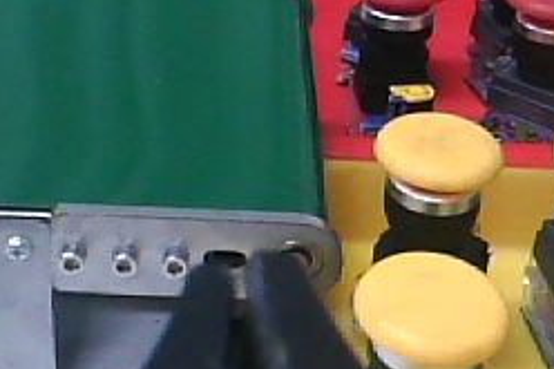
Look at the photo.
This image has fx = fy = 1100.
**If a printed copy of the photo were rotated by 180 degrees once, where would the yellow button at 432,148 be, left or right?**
left

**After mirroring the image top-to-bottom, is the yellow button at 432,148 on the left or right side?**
right

